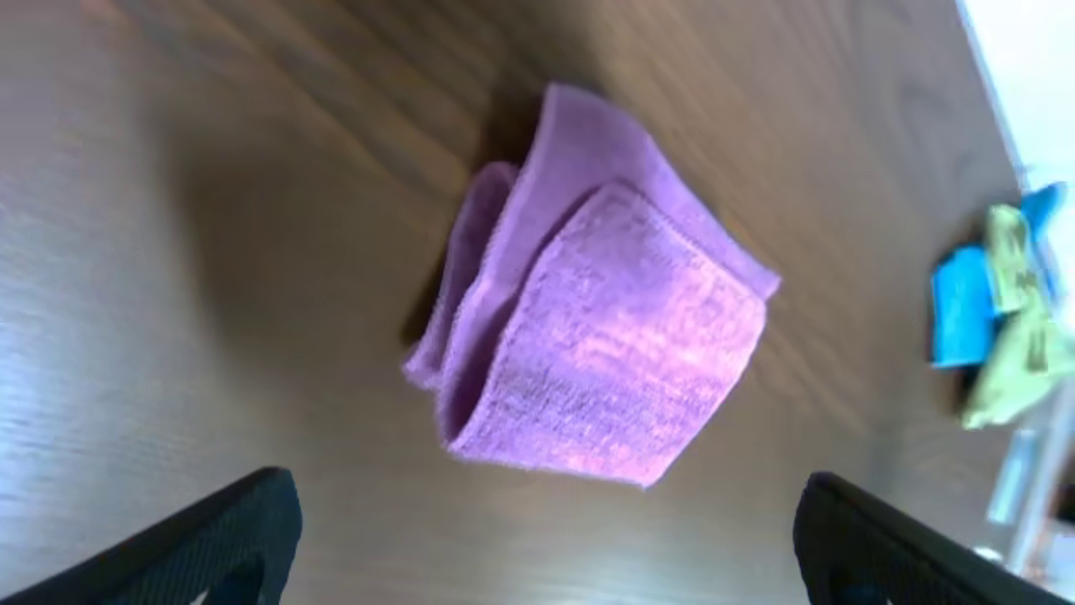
To fit around the purple microfibre cloth, the fingers should spread 136 mm.
